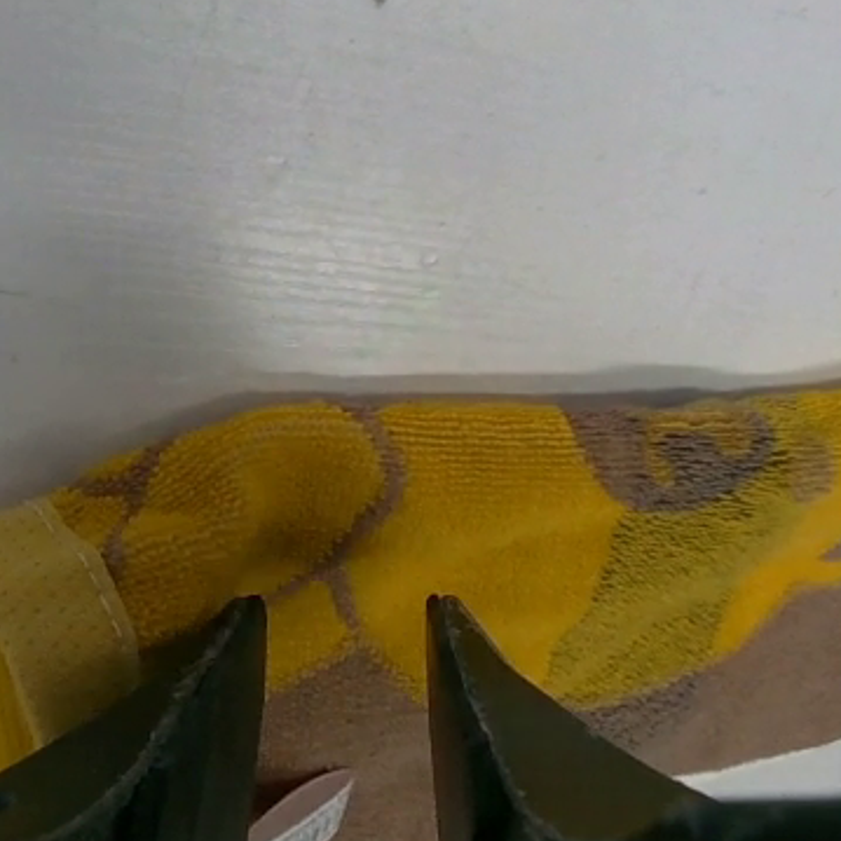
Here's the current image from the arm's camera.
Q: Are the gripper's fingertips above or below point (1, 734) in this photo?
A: The gripper's fingertips appear above point (1, 734) in the photo.
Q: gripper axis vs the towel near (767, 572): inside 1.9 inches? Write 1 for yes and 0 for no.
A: 0
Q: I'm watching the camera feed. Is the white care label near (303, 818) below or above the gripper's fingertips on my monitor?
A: The white care label near (303, 818) appears below the gripper's fingertips in the photo.
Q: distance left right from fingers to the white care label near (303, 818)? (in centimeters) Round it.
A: Close to 1 centimeter left.
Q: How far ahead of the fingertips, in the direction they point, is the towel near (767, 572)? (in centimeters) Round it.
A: 4 centimeters from the fingertips.
